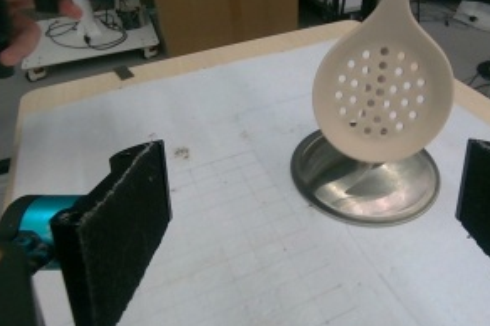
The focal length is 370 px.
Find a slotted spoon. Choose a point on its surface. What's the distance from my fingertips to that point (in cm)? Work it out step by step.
Where the fingertips would meet: at (304, 166), depth ≈ 11.2 cm
Slotted spoon: at (383, 89), depth ≈ 29.0 cm
Forward = object depth - fingertip depth = 29.0 - 11.2 = 17.8 cm
Right of the fingertips ≈ 7.7 cm
Down from the fingertips ≈ -5.1 cm
Distance = √(forward² + right² + down²) = √(17.8² + 7.7² + (-5.1)²) = 20.1 cm
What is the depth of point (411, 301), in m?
0.265
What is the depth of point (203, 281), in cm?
28.2
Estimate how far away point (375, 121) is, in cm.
29.9
